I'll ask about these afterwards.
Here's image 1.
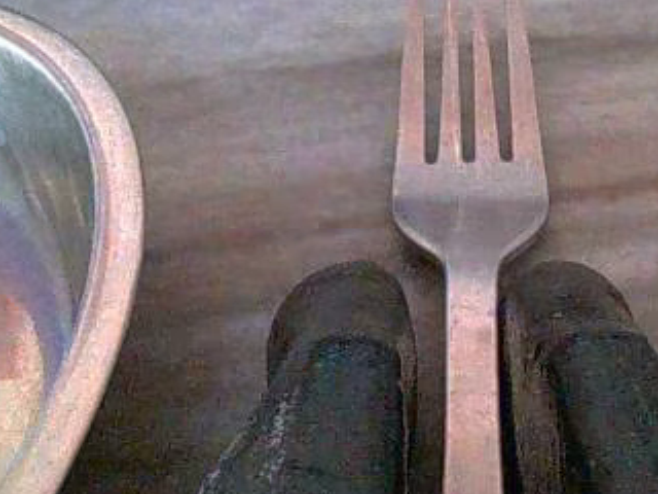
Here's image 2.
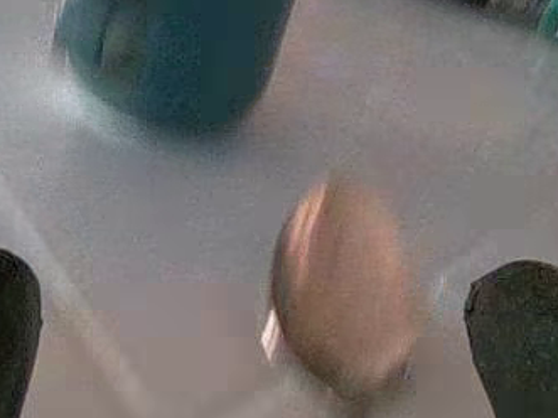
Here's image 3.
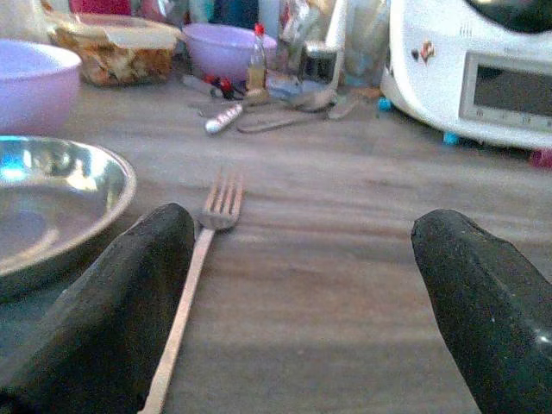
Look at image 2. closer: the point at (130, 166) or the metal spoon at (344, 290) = The metal spoon at (344, 290).
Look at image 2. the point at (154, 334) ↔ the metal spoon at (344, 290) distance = 4.6 centimeters.
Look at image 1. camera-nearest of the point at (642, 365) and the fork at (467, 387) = The point at (642, 365).
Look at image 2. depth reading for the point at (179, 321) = 14.7 centimeters.
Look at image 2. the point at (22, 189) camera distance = 17.4 centimeters.
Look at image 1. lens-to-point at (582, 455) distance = 6.6 centimeters.
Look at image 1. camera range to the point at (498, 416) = 9.8 centimeters.
